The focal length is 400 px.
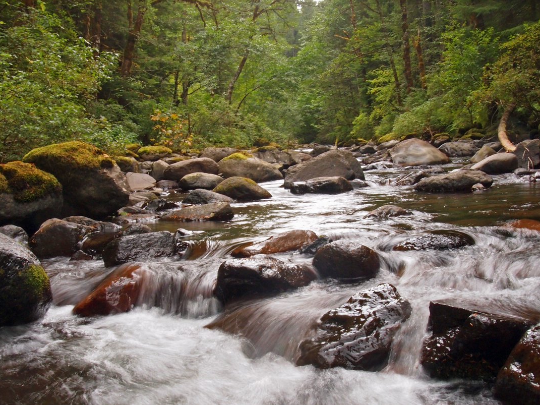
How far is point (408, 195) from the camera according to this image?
919cm

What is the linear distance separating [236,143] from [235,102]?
25.0 feet

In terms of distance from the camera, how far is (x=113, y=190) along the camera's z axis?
7.60 metres

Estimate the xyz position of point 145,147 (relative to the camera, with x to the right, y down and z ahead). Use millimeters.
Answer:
(-5220, -2334, 16980)

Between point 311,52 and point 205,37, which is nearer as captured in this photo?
point 205,37

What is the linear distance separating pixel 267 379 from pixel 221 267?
1581mm

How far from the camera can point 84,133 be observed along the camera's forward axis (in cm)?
973

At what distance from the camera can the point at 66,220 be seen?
6.86 meters

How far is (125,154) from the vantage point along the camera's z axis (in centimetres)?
1539

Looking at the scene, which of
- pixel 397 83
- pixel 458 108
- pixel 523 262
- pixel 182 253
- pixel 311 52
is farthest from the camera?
pixel 311 52

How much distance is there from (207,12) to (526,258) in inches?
815

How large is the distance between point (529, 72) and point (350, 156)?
665 centimetres

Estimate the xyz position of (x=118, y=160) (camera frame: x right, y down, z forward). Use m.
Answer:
(-4.58, -1.26, 12.18)

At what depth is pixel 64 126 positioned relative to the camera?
902cm

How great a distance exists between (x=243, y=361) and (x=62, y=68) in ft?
31.8

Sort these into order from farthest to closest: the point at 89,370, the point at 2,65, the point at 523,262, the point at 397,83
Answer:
1. the point at 397,83
2. the point at 2,65
3. the point at 523,262
4. the point at 89,370

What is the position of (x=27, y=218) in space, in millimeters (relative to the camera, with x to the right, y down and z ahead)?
(-3947, 263, 6567)

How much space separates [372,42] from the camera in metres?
26.2

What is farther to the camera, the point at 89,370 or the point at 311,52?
the point at 311,52

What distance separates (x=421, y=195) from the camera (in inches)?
352

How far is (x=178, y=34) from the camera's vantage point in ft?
74.2

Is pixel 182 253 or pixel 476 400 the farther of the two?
pixel 182 253

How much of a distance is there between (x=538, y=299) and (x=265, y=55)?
72.9 ft
